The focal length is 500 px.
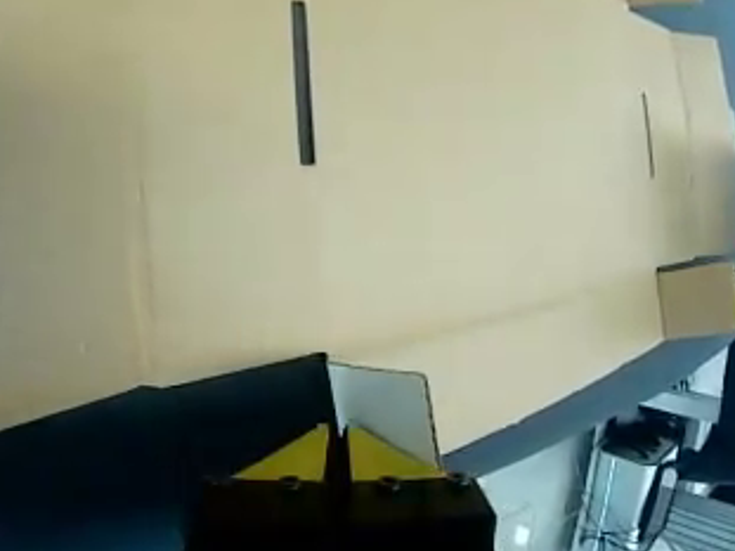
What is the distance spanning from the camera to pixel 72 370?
0.093 metres

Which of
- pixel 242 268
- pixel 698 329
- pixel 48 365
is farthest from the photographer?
pixel 698 329

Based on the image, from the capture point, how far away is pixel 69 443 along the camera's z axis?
0.093m

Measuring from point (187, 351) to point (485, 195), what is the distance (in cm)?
10.2

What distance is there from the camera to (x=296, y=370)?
0.123 metres

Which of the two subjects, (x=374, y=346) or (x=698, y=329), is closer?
(x=374, y=346)

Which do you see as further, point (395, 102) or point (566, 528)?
point (566, 528)

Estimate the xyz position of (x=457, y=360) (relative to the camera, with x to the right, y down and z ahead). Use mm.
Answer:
(28, 27, 153)

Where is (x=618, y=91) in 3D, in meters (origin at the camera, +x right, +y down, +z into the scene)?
(0.120, -0.086, 0.203)

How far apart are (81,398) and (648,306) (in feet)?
0.811

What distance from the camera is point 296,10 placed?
0.380 feet

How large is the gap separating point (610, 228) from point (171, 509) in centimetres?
19.8

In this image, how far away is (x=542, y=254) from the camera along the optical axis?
6.82 inches

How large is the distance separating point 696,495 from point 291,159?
1.945m

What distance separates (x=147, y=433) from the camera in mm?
103

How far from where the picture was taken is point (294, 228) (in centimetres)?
12.0

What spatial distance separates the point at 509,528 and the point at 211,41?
5.297ft

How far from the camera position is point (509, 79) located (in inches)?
6.28

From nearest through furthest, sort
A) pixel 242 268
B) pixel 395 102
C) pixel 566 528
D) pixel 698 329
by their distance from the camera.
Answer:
pixel 242 268
pixel 395 102
pixel 698 329
pixel 566 528

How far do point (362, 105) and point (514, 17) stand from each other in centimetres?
8.1

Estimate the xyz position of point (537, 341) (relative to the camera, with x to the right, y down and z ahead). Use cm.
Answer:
(6.3, 2.5, 17.5)

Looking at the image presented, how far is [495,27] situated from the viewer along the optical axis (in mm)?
155

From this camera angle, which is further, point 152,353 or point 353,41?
point 353,41
